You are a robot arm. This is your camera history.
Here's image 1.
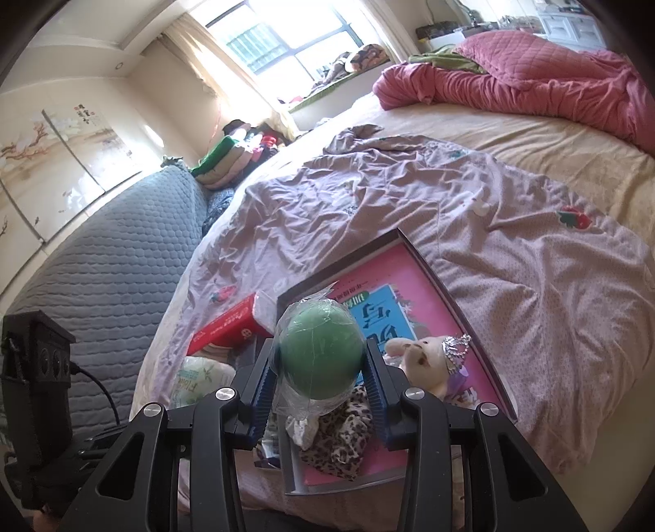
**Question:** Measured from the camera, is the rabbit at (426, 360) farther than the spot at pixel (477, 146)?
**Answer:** No.

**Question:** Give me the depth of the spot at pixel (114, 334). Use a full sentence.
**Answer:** From where the picture was taken, the spot at pixel (114, 334) is about 64.1 cm away.

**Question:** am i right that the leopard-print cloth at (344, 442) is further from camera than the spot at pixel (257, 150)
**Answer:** No.

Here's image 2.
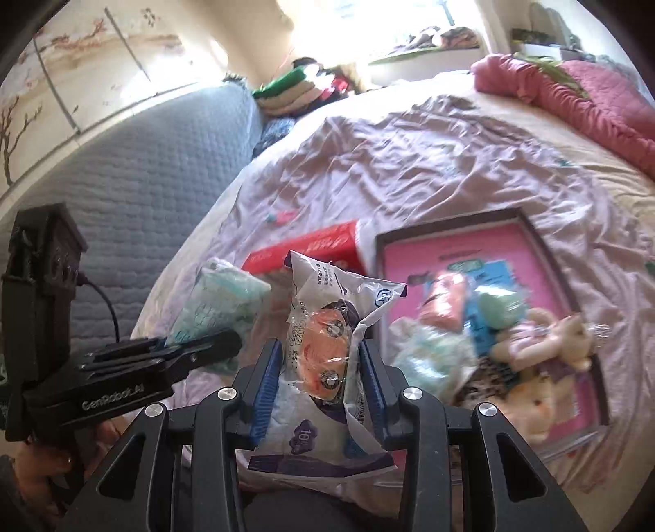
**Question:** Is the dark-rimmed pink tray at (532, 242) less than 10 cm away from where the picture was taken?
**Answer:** No.

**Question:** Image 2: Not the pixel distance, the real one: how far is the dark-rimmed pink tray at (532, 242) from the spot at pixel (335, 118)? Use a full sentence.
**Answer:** The distance separating the dark-rimmed pink tray at (532, 242) and the spot at pixel (335, 118) is roughly 68.6 cm.

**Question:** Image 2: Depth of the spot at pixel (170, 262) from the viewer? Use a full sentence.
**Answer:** The depth of the spot at pixel (170, 262) is 69.7 cm.

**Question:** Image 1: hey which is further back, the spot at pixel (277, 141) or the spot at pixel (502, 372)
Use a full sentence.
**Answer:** Seen from the camera, of the spot at pixel (277, 141) and the spot at pixel (502, 372) the further one is the spot at pixel (277, 141).

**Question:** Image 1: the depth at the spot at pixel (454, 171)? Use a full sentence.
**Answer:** The image puts the spot at pixel (454, 171) at a depth of 39.8 cm.

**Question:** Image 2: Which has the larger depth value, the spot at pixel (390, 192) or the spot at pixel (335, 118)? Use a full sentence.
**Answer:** Comparing the spot at pixel (335, 118) and the spot at pixel (390, 192), the more distant object is the spot at pixel (335, 118).

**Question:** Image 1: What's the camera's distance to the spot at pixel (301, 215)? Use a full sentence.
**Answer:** The estimated depth of the spot at pixel (301, 215) from the camera is 66.1 cm.

